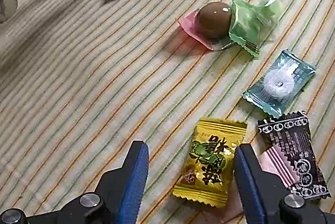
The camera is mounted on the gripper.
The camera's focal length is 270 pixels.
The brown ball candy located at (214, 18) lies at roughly 17.0 centimetres from the camera.
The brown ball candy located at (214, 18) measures 2.4 centimetres across.
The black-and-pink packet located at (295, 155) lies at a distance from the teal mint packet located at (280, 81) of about 4.6 centimetres.
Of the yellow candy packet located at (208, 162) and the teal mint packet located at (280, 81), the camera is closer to the yellow candy packet.
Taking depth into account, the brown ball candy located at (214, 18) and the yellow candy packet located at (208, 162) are 9.2 centimetres apart.
